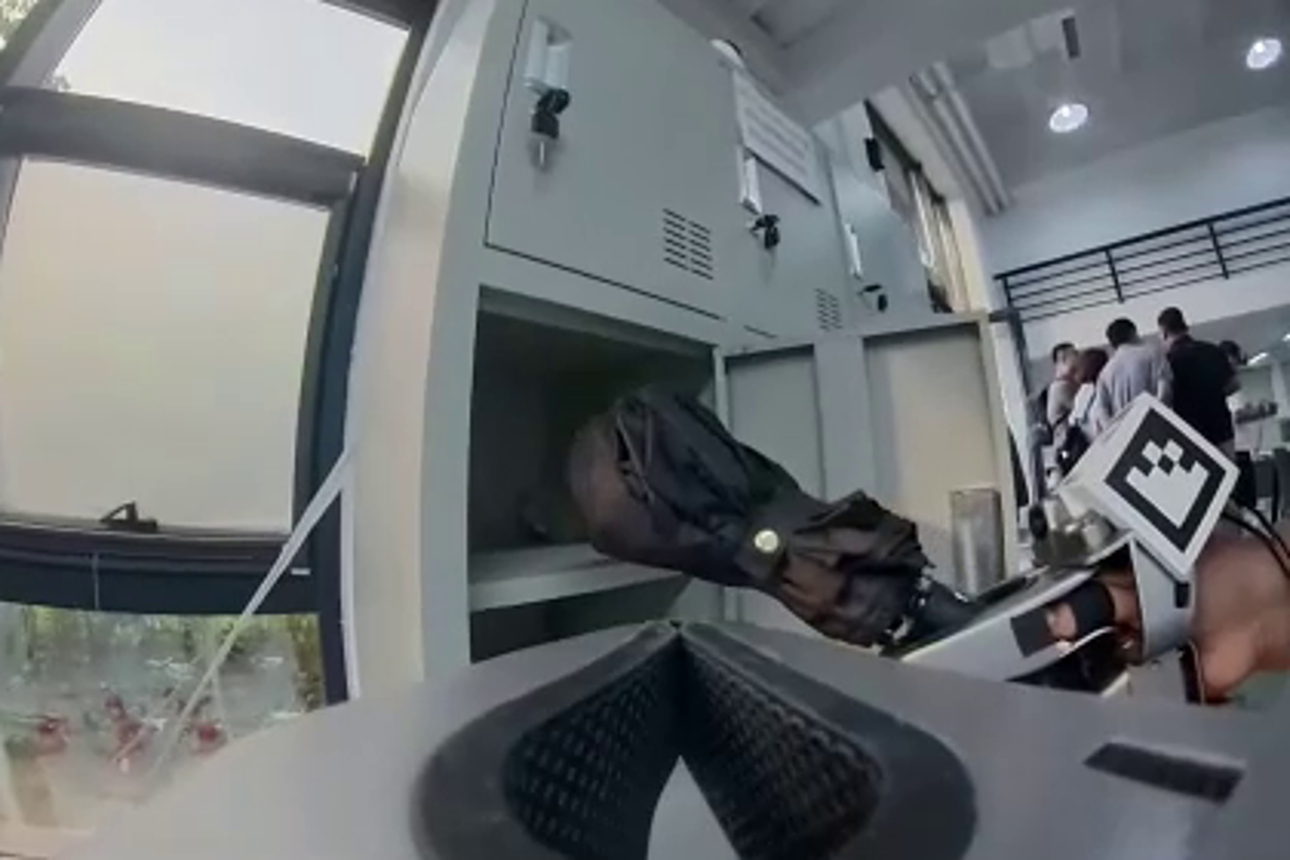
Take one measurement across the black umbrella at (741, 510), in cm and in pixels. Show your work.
True size: about 21.3 cm
Edges: (571, 448), (929, 579)
Apparent size = sqrt((929 - 571)^2 + (579 - 448)^2) = 381 px
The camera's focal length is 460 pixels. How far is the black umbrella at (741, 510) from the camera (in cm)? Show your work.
Depth = focal length * true size / apparent size = 460 * 21.3 / 381 = 25.7 cm
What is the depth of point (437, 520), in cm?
26.9
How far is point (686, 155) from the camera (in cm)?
49.9
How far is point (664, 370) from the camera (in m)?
0.560
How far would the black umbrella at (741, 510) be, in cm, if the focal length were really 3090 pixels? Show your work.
Depth = focal length * true size / apparent size = 3090 * 21.3 / 381 = 172.7 cm
